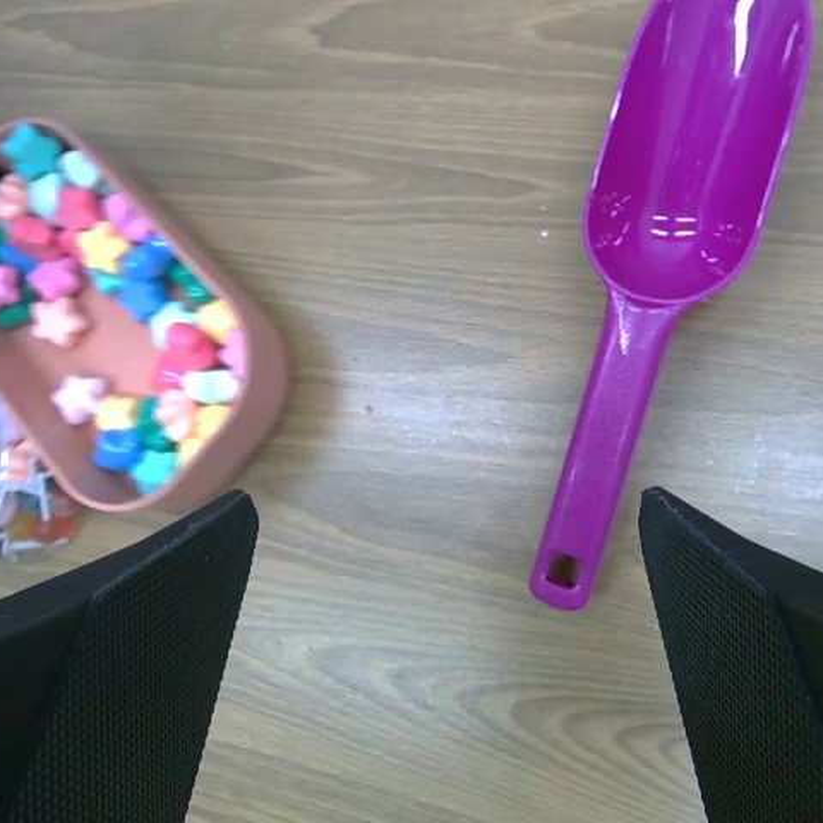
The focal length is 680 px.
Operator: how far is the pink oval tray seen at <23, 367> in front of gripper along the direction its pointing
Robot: around 13.9 cm
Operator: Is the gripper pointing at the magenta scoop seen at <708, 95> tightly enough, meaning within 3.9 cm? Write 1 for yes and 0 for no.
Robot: 0
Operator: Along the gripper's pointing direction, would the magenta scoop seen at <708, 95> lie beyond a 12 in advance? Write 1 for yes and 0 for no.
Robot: 0
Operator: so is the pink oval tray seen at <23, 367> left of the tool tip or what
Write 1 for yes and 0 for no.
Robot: 1
